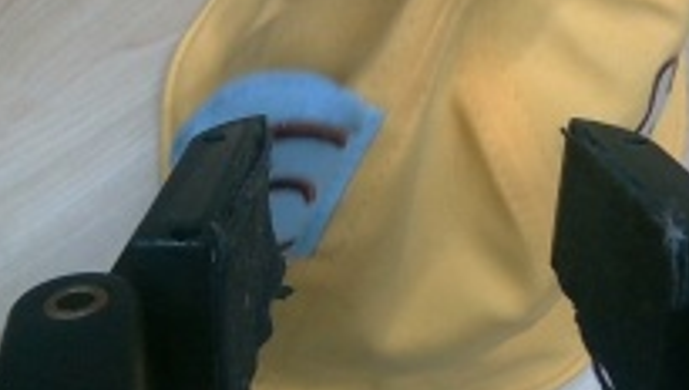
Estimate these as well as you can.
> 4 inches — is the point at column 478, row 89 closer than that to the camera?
Nope.
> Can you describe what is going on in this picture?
Two dark gripper jaws are held open above a yellow fabric item resting on a pale, wood-like surface. The fabric has a blue patch with dark reddish-brown curved marks on it, partly hidden behind the left jaw.
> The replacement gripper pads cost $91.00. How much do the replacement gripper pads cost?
The replacement gripper pads cost $91.00.
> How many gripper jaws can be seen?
Two jaws
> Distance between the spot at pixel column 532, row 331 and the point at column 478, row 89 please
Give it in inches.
3.5 inches or so.
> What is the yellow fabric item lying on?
It is lying on a pale surface that looks like light wood.
